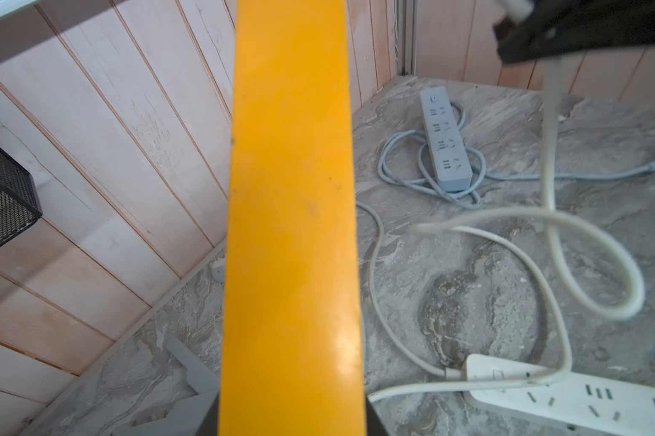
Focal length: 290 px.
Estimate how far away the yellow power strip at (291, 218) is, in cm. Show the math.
Real span ≈ 2.7 cm
Edge pixels: (228, 218), (355, 218)
Span in pixels = 355 − 228 = 127 px
Depth = focal length × real span / span in pixels = 290 × 2.7 / 127 = 6.2 cm
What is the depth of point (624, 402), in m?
0.230
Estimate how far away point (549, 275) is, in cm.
32.2
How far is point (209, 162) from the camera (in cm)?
45.5
